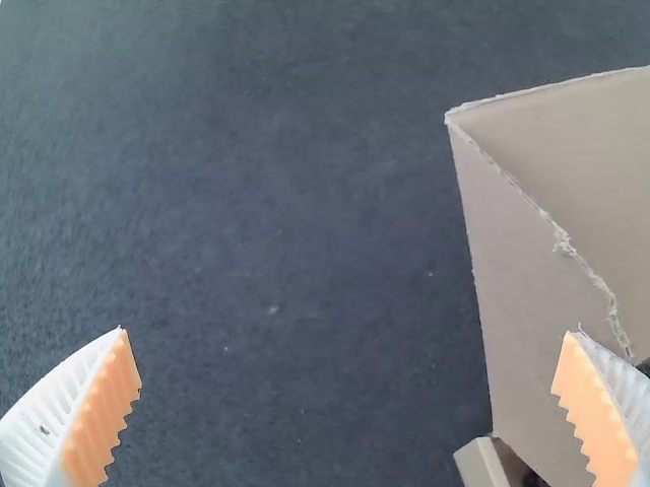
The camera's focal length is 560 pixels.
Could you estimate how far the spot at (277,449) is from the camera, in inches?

11.4 inches

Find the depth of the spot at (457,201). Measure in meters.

0.352 meters

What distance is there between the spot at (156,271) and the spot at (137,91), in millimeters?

169 millimeters

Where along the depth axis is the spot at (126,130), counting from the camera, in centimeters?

39.6 centimeters

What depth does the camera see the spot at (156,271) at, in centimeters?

34.1 centimeters

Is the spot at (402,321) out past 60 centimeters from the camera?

no

